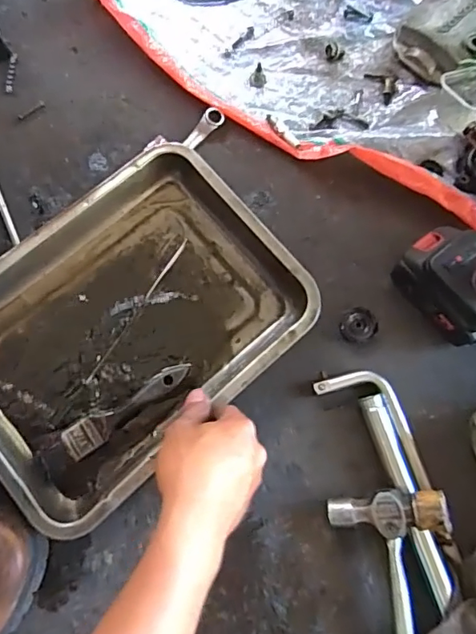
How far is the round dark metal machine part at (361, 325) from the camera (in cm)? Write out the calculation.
Endpoints: (338, 326), (378, 326)
True size ≈ 4.4 cm
Apparent size = 378 − 338 = 40 px
Focal length ≈ 510 px
Distance = focal length × true size / apparent size = 510 × 4.4 / 40 = 56.1 cm
